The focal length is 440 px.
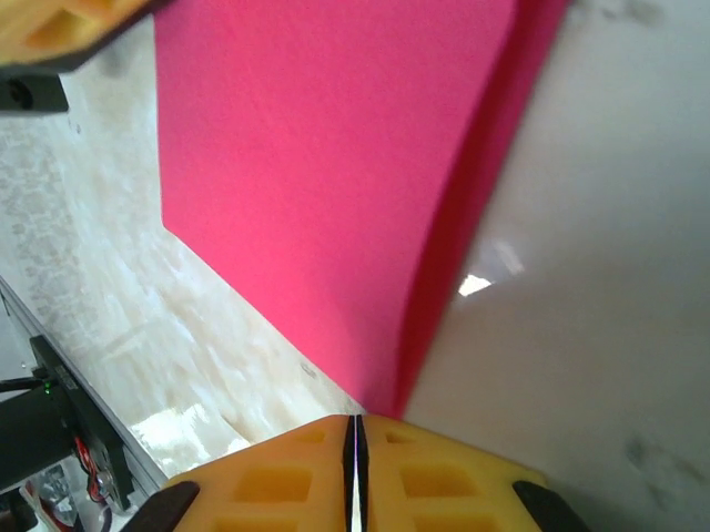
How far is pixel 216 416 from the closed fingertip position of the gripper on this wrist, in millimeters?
79

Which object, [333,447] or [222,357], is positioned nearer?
[333,447]

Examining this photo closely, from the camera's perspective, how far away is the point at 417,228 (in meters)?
0.07

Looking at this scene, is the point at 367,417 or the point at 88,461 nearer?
the point at 367,417

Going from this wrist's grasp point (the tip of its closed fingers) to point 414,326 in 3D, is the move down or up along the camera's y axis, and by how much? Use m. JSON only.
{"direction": "up", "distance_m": 0.026}

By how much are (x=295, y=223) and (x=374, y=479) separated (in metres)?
0.05

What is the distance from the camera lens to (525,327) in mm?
61

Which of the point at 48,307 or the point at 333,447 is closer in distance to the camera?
the point at 333,447

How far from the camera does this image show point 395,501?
59 mm

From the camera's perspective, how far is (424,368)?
0.251 feet

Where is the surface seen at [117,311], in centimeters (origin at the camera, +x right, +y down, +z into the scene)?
(-11.2, 1.9, 20.4)

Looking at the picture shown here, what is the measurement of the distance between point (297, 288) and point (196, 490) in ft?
0.15

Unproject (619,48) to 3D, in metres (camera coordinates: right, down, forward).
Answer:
(0.027, -0.023, 0.044)

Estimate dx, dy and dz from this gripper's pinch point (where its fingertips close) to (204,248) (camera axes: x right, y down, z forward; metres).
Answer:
(-0.042, -0.041, 0.028)

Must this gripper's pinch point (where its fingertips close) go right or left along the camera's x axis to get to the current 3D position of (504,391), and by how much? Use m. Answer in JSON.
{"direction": "right", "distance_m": 0.022}

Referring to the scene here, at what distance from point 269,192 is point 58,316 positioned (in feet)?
1.02

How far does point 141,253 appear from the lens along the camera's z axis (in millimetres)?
157

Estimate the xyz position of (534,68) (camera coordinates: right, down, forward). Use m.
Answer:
(0.021, -0.023, 0.050)

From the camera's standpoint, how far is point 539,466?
0.215 feet

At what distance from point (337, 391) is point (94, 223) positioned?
149mm

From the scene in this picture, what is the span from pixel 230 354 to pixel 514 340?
0.300 feet

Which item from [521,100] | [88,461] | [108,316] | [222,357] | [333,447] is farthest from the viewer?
[88,461]

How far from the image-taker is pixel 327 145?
0.08m

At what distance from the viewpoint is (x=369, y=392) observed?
8.9 cm

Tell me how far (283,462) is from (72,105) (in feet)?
0.54

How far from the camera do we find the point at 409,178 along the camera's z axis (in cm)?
6.6

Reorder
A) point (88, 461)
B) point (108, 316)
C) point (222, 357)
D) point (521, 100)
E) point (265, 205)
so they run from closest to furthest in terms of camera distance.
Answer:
point (521, 100) → point (265, 205) → point (222, 357) → point (108, 316) → point (88, 461)
